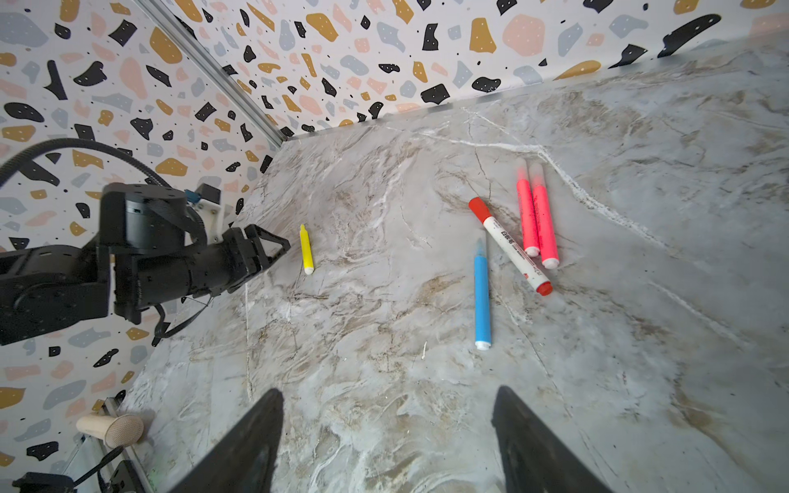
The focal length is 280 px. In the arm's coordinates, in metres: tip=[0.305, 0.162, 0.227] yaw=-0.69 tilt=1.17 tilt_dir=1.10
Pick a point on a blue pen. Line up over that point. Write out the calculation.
Blue pen: at (481, 298)
Going straight down, the gripper lands at: (502, 446)
Offset right in the picture ≈ 0.011 m, after correcting for the viewing angle (in raw pixels, the point is left of the landing spot)
Offset up in the picture ≈ 0.122 m
Picture right, in the arm's axes = (cos(yaw), sin(yaw)) = (cos(-0.69), sin(-0.69)) = (0.771, -0.637)
Picture up, in the arm's axes = (-sin(yaw), cos(yaw)) = (0.637, 0.771)
Move = offset right × picture right + offset up × picture up = 0.011 × (0.771, -0.637) + 0.122 × (0.637, 0.771) = (0.086, 0.087) m
Target = tip + move = (0.305, 0.162) + (0.086, 0.087) = (0.391, 0.249) m
Distance to move = √(0.086² + 0.087²) = 0.122 m
Lined up to begin with (within 0.02 m)? 0.122 ≥ 0.02, so no
